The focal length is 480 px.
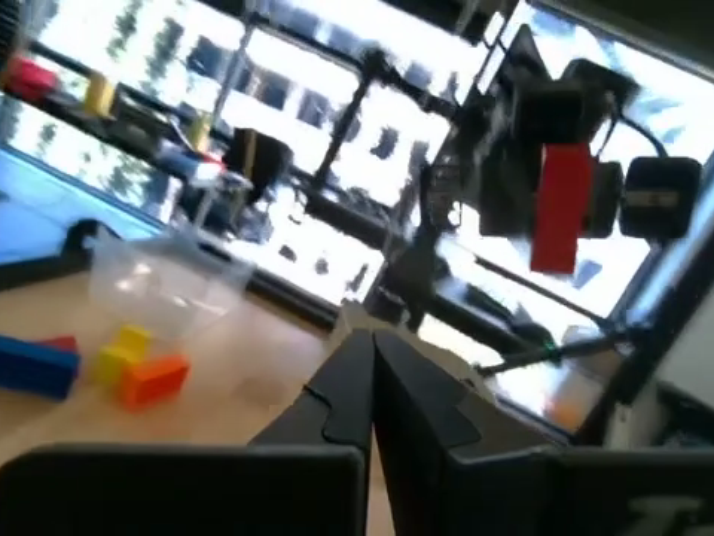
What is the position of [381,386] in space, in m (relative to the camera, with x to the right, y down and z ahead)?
(0.004, 0.021, 0.086)

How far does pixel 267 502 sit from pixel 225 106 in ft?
12.280

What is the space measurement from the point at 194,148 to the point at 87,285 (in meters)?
1.801

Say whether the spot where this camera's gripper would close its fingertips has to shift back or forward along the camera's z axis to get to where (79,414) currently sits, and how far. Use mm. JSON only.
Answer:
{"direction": "forward", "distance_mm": 249}

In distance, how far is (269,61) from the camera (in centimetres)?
338.9

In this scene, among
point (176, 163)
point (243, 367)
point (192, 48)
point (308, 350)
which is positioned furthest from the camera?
point (192, 48)

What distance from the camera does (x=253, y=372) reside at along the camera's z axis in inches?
22.01

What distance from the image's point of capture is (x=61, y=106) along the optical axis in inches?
76.05

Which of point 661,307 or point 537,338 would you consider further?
point 537,338

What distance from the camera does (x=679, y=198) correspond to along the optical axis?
35.3 centimetres

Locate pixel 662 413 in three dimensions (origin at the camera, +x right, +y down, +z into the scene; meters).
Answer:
(2.098, 1.001, 3.439)

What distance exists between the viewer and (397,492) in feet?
0.257

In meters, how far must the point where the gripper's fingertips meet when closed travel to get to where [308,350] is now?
0.605

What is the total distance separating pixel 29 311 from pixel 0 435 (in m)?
0.184

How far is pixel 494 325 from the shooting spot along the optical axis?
1.178 meters

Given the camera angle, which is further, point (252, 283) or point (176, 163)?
point (176, 163)

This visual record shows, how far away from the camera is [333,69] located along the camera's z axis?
11.097 ft

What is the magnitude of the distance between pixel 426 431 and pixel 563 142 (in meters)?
0.376

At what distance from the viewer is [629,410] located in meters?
0.759

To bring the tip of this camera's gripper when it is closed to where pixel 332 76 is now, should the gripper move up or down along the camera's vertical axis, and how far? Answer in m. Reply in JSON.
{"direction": "up", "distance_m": 1.369}

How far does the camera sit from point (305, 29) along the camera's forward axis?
333.9 centimetres

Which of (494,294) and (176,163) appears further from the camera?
(176,163)

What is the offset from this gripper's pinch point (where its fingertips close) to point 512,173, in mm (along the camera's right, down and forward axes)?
(121, -95, 282)

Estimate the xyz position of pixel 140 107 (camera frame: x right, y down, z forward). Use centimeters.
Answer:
(-94.0, -69.4, 201.7)

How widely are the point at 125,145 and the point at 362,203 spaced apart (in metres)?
1.219

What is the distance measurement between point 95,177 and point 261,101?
53.66 inches

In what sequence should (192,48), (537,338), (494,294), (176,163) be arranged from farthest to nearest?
(192,48) → (176,163) → (494,294) → (537,338)
